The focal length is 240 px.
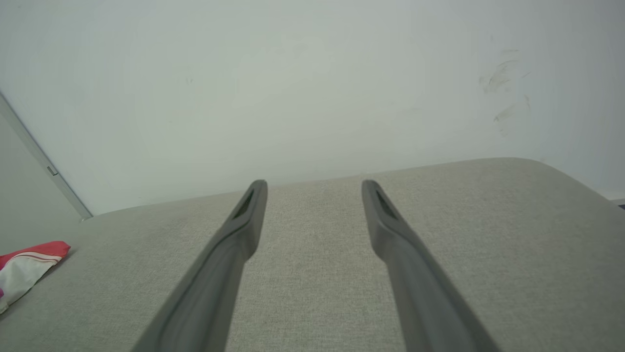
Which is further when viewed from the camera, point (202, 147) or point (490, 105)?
point (202, 147)

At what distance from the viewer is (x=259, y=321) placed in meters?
0.245

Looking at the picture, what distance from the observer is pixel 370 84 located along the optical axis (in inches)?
22.11

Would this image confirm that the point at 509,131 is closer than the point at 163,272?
No

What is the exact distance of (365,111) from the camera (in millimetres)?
591

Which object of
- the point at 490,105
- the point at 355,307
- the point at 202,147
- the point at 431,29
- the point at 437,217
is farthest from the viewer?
the point at 202,147

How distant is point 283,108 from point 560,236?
556mm

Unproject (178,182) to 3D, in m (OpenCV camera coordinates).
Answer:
(-0.429, 0.032, 0.759)

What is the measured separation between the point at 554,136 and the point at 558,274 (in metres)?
0.525

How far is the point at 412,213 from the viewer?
0.341 metres

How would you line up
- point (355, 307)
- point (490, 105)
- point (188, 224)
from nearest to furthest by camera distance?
1. point (355, 307)
2. point (188, 224)
3. point (490, 105)

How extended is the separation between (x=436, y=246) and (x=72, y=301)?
51.2 centimetres

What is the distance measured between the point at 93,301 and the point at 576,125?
3.363 feet

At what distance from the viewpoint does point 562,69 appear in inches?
19.55

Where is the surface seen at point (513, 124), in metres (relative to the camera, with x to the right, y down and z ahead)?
(0.491, -0.116, 0.563)

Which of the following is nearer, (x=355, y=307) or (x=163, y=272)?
(x=355, y=307)

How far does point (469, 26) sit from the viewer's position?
19.17 inches

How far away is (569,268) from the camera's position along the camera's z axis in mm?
226

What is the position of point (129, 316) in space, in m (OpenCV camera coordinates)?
(-0.228, 0.180, 0.283)

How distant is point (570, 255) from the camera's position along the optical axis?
238mm

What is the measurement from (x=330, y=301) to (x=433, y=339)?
218mm

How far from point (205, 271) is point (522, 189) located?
44.5 cm

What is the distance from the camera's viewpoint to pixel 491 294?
222mm
